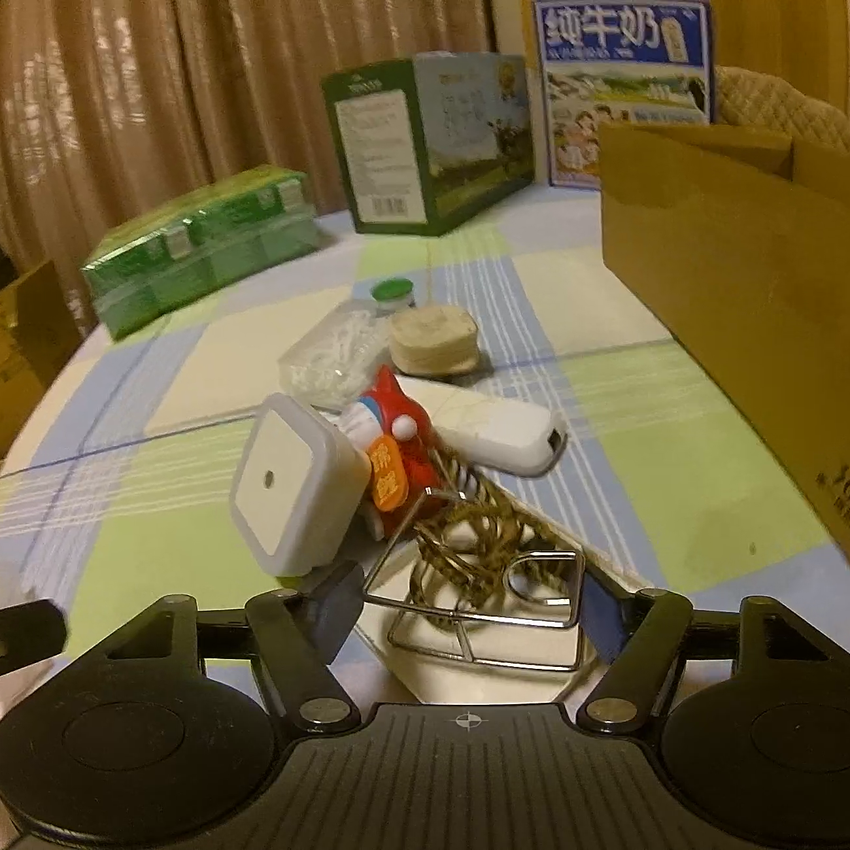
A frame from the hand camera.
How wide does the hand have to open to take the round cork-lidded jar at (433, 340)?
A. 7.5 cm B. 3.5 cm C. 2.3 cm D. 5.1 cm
D
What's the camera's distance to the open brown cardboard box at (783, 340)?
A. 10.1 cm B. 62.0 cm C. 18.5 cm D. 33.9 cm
C
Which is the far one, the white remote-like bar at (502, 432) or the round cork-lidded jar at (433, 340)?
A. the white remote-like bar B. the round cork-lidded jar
B
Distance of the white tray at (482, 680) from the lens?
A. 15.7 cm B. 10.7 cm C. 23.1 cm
A
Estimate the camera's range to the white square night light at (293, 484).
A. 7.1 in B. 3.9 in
A
